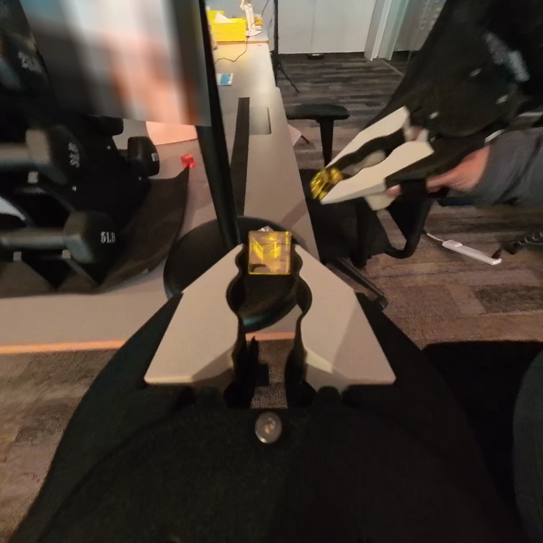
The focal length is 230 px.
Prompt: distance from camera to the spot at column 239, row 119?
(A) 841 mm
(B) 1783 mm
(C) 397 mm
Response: A

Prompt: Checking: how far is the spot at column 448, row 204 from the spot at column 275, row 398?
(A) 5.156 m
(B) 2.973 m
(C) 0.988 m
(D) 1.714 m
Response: D

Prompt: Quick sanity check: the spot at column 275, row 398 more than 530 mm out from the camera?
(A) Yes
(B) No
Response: A

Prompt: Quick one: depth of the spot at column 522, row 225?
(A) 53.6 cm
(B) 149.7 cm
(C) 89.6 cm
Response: B

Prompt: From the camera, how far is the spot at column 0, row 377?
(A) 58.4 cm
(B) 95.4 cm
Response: B

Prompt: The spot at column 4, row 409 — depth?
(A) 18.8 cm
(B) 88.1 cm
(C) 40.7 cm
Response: B

